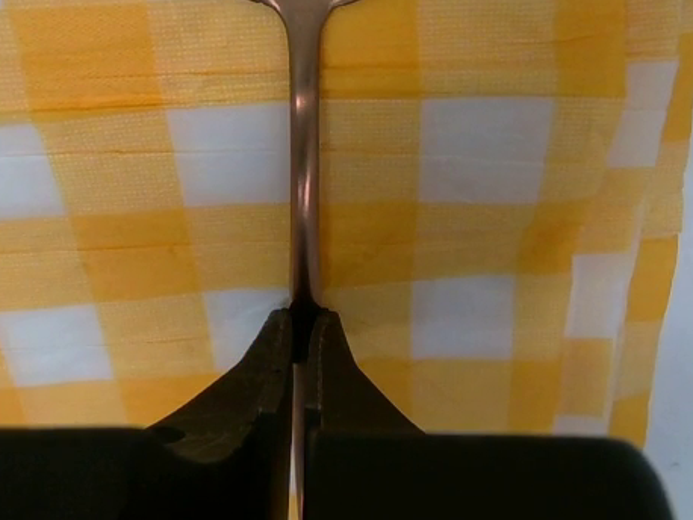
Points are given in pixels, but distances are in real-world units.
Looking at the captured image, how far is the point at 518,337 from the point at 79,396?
0.386ft

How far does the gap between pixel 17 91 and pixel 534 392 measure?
14.9 centimetres

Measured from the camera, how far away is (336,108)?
4.83 inches

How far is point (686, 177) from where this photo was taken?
0.488 feet

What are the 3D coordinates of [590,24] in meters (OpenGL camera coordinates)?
(0.050, 0.048, -0.122)

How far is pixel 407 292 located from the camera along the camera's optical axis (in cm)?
14.9

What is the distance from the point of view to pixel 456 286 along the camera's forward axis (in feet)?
0.49

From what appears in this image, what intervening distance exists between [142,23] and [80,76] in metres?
0.02

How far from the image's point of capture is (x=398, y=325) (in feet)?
0.51

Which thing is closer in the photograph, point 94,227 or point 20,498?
point 20,498

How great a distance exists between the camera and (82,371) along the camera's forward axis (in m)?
0.15

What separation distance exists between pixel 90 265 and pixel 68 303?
1.2 cm

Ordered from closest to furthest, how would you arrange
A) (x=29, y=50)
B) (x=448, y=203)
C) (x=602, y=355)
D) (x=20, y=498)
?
1. (x=20, y=498)
2. (x=29, y=50)
3. (x=448, y=203)
4. (x=602, y=355)

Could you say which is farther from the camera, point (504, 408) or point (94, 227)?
point (504, 408)

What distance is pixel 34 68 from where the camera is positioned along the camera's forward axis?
116 millimetres

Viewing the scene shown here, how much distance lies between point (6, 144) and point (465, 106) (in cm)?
9.7

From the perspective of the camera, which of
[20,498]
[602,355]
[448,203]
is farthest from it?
[602,355]

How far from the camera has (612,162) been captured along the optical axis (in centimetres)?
13.8

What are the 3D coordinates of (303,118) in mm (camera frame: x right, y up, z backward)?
(-9, 29, -121)

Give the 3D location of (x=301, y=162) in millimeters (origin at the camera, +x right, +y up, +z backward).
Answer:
(-10, 21, -126)

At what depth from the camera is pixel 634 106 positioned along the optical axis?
0.13 m

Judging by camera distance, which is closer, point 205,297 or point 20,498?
point 20,498
